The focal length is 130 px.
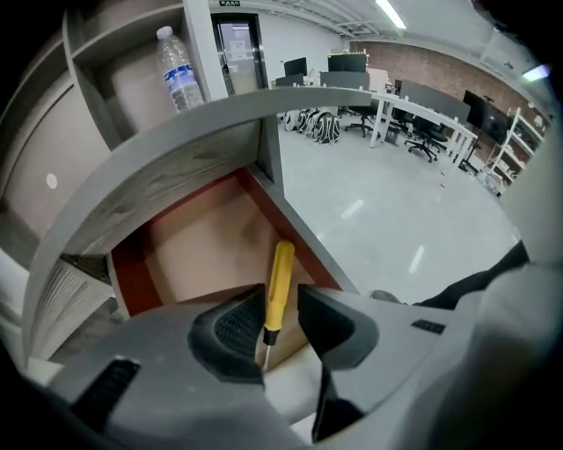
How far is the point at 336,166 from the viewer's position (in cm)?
135.9

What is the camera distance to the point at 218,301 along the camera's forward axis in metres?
0.08

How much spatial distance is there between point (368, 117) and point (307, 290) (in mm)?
3326

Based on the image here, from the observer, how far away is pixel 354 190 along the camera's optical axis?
111.7cm

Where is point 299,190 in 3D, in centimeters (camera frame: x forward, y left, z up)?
(118.3, -15.3, 30.6)

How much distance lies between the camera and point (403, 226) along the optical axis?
848mm

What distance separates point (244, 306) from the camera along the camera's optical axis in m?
0.08

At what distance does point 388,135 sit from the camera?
1763 millimetres

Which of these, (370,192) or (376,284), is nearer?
(376,284)

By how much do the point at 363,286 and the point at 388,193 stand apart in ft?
3.01

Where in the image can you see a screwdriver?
(280, 282)

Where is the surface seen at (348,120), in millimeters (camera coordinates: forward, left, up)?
(2555, -1609, 2515)

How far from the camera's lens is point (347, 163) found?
139.0 cm

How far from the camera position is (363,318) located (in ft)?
0.17

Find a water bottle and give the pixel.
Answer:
(178, 69)

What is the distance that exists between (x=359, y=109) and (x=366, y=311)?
2818 millimetres

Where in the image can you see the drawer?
(133, 268)

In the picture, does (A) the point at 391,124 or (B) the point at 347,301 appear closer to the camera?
(B) the point at 347,301

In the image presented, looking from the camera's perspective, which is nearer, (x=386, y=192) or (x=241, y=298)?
(x=241, y=298)

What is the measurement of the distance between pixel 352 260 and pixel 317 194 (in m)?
0.62

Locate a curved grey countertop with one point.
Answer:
(177, 145)
